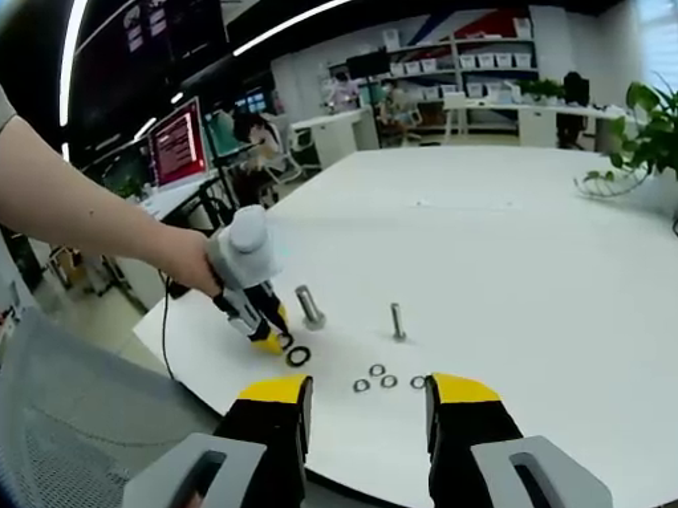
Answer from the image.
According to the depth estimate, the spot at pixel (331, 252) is 0.6 m from the camera.
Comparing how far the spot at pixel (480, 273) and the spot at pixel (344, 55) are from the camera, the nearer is the spot at pixel (480, 273).
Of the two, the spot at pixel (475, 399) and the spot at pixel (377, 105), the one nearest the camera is the spot at pixel (475, 399).
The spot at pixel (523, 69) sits 3.4 m from the camera.
